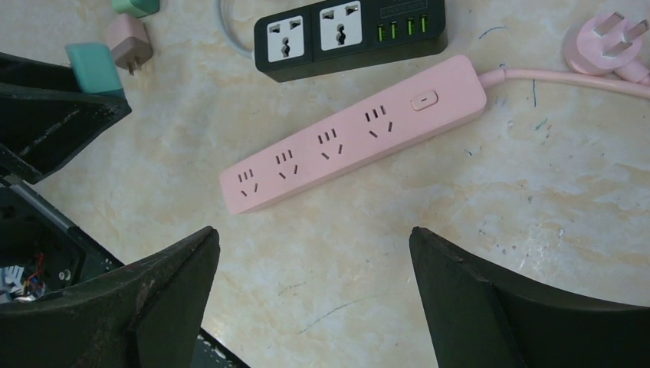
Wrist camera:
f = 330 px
Operator: If the black power strip seen at (333, 36) is handed over to where the plug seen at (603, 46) sits, which way does it travel in the image, left or right?
Robot: right
Operator: Sweeping your gaze from the left side of the picture, which of the black power strip seen at (333, 36) or the pink power strip seen at (434, 101) would you notice earlier?
Robot: the black power strip
Operator: If the pink power strip seen at (434, 101) tows the plug behind it, which way is the pair heading in the image, left or right?
Robot: left
